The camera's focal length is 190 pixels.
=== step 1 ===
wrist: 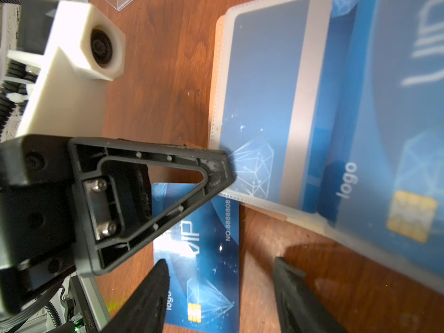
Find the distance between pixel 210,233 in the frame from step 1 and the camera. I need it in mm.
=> 113 mm.
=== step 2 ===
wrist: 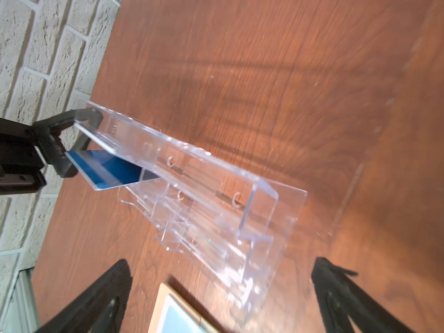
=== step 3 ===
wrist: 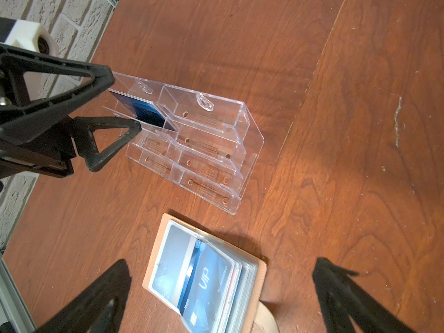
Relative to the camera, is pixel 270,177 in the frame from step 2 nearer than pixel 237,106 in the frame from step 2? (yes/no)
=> Yes.
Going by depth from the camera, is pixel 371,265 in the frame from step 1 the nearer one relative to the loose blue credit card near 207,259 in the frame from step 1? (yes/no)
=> Yes.
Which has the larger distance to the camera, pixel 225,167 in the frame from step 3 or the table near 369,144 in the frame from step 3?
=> Pixel 225,167 in the frame from step 3.
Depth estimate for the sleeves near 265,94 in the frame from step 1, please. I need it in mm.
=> 88 mm.
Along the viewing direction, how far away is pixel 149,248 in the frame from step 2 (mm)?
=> 242 mm.
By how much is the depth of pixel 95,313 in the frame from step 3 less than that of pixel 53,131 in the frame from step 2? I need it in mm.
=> 151 mm.
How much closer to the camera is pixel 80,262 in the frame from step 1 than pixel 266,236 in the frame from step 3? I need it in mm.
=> 122 mm.
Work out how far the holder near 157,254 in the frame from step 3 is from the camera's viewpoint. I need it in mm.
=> 278 mm.
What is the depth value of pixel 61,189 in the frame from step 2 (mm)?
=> 437 mm.
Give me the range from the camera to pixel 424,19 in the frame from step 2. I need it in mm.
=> 119 mm.
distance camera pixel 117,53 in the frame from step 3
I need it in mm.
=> 421 mm.
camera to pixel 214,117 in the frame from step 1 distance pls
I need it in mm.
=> 107 mm.
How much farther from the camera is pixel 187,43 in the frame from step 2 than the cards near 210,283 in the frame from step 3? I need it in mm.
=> 37 mm.
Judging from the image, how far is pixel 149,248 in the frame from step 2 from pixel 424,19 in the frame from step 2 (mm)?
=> 316 mm.
